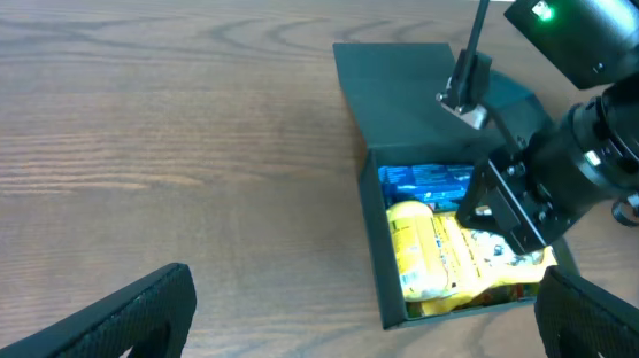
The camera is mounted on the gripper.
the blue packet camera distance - 17.5 inches
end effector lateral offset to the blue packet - 3.2 inches to the right
